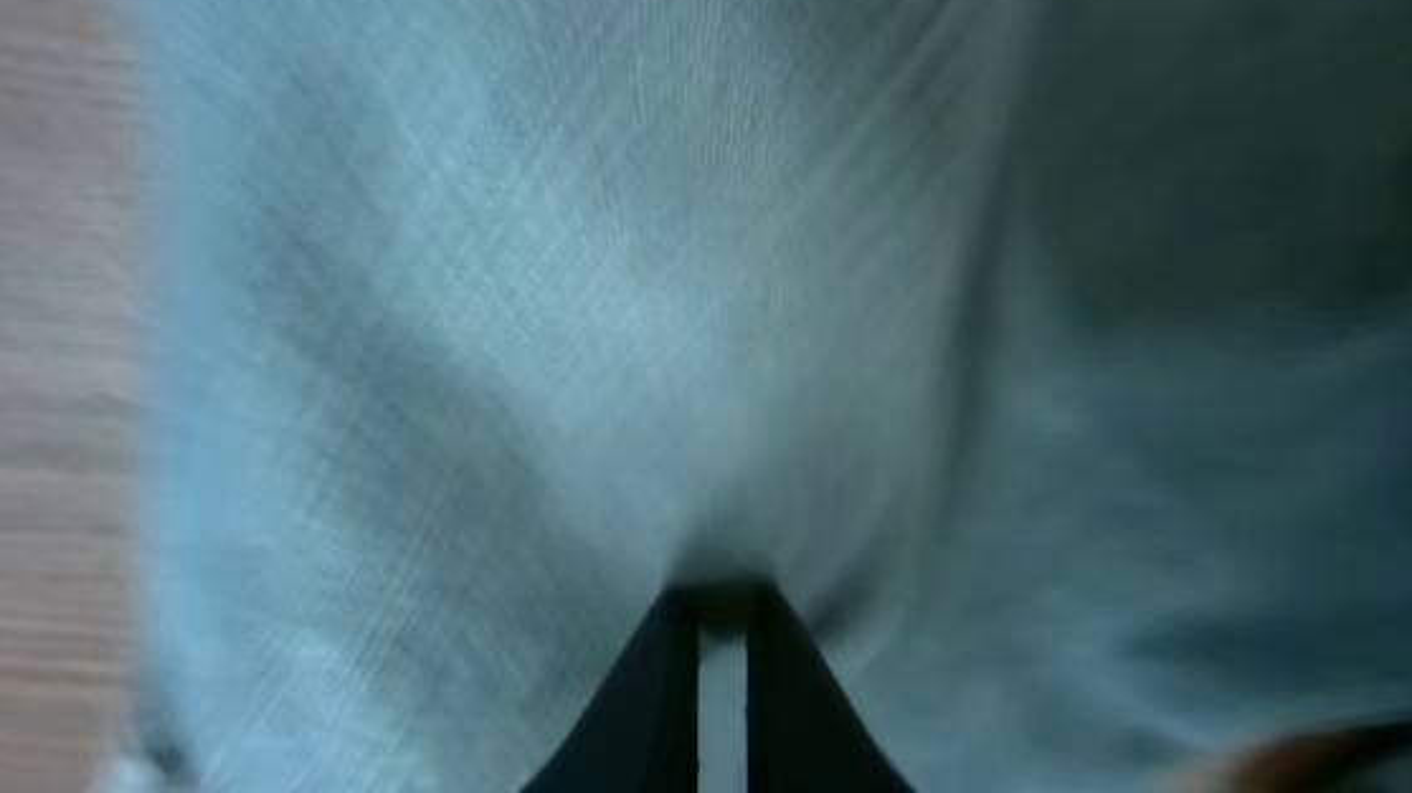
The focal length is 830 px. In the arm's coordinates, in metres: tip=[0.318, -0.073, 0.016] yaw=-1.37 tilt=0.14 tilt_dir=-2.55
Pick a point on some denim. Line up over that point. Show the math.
Denim: pixel (888, 244)
Where the gripper would land: (714, 488)
Error right in the picture ≈ 0.021 m
Error up in the picture ≈ 0.037 m
Picture right, in the arm's axes = (cos(yaw), sin(yaw)) = (cos(-1.37), sin(-1.37)) = (0.199, -0.980)
Picture up, in the arm's axes = (-sin(yaw), cos(yaw)) = (0.980, 0.199)
Move = error right · picture right + error up · picture up = 0.021 · (0.199, -0.980) + 0.037 · (0.980, 0.199) = (0.040, -0.013) m
New position = tip + move = (0.318, -0.073) + (0.040, -0.013) = (0.358, -0.086) m
Distance to move = √(0.040² + (-0.013)²) = 0.042 m
Lined up to begin with (within 0.02 m)? 0.042 ≥ 0.02, so no
